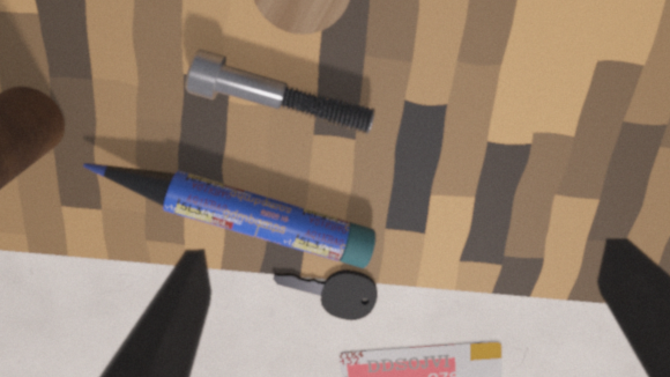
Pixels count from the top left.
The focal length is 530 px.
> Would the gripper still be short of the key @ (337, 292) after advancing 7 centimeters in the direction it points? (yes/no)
yes
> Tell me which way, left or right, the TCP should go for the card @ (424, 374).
right
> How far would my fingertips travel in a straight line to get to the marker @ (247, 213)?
roughly 0.137 meters
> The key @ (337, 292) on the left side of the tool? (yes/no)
yes
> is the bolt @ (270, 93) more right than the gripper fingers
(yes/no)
no
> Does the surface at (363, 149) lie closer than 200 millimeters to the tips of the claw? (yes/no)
yes
